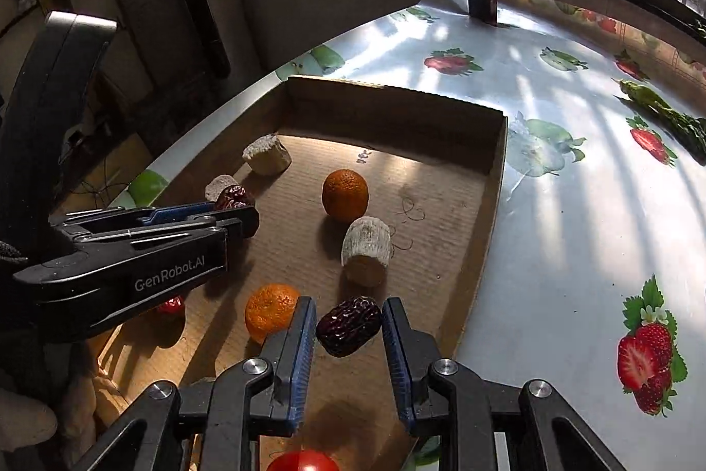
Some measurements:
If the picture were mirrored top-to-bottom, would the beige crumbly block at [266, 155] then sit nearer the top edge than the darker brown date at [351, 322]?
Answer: no
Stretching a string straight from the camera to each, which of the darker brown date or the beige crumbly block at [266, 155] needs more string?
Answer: the beige crumbly block
